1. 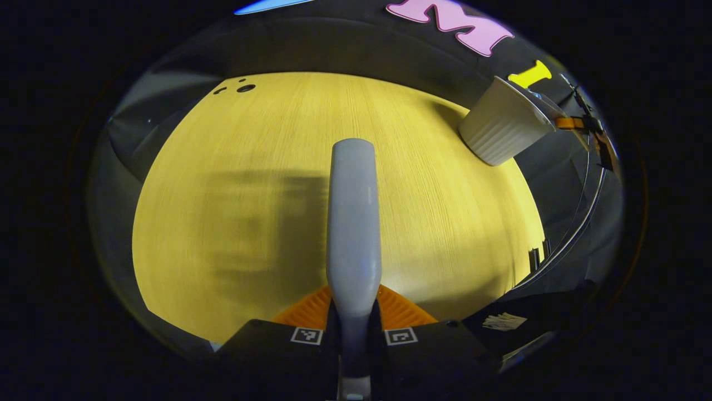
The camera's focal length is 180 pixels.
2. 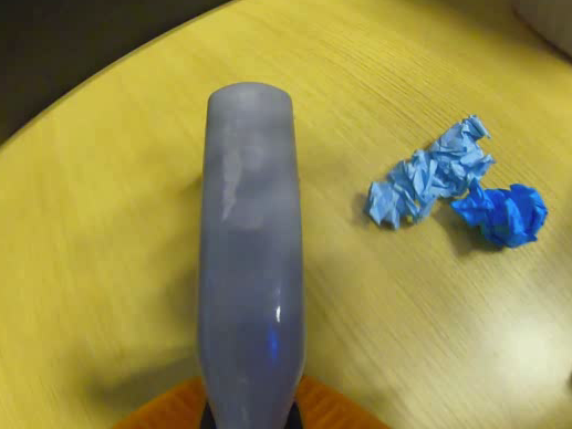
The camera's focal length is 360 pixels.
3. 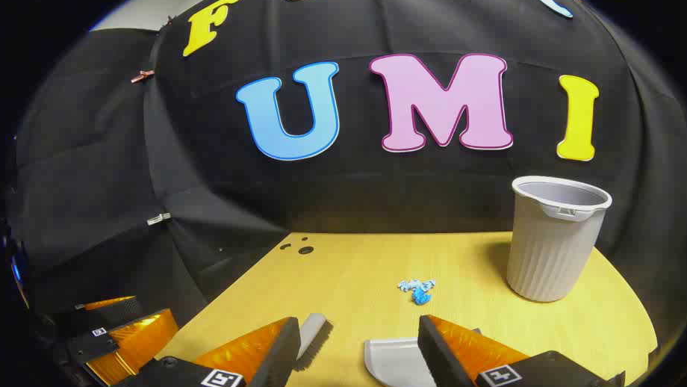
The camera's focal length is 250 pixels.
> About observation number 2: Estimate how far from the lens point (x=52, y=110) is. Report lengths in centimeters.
30.4 cm or so.
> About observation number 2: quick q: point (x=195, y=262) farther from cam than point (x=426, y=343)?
Yes
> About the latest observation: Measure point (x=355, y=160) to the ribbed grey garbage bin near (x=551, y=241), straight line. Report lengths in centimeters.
Roughly 57.6 cm.
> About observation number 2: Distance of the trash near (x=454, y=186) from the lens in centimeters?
About 18.7 cm.
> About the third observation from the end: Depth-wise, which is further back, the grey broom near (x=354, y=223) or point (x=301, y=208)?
Point (x=301, y=208), I'd say.
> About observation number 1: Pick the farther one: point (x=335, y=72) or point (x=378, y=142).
Point (x=335, y=72) is more distant.
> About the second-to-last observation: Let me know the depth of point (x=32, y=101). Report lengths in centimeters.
26.6 cm or so.
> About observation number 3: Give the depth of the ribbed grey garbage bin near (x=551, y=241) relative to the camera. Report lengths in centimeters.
31.7 cm, roughly.
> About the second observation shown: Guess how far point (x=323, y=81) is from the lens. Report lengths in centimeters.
It's 24.8 cm away.
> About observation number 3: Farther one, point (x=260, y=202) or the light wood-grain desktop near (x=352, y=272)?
Point (x=260, y=202) sits farther back.
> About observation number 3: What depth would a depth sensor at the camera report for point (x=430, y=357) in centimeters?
It's about 9.7 cm away.
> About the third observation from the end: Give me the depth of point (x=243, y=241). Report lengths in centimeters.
Around 16.3 cm.
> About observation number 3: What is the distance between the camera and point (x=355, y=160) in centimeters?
The camera is 72.0 cm from point (x=355, y=160).
